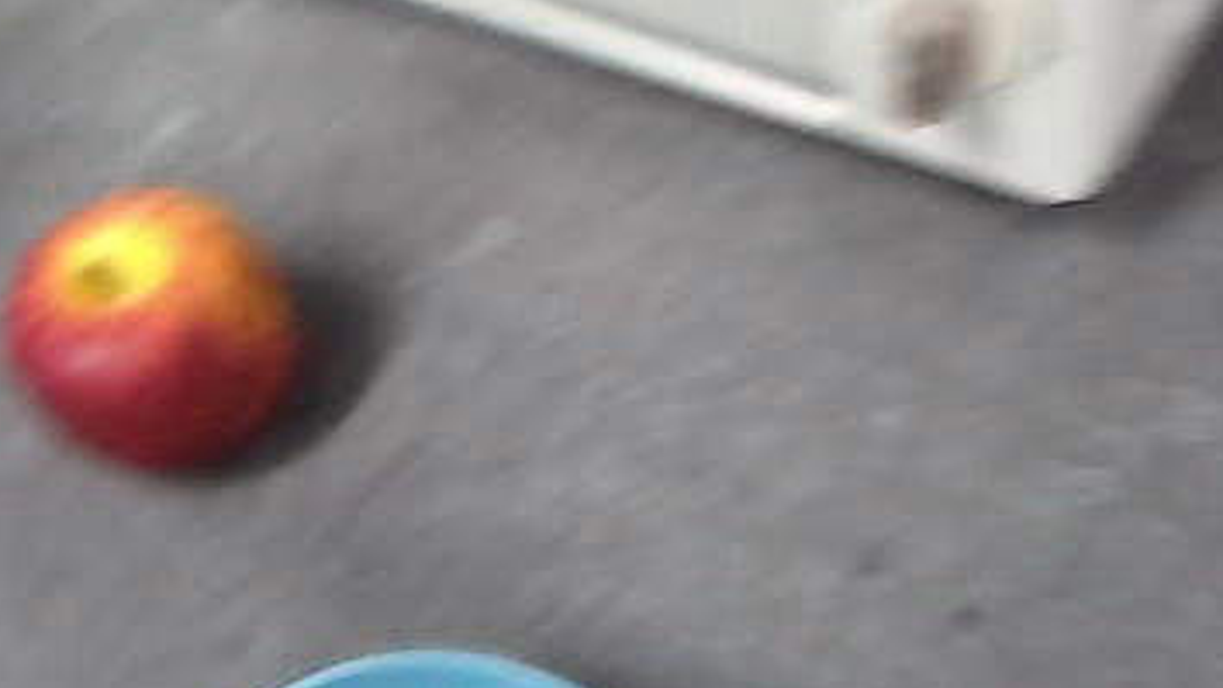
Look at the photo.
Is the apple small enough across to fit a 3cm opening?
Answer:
No.
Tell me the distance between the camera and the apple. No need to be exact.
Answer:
Looks like 39cm.
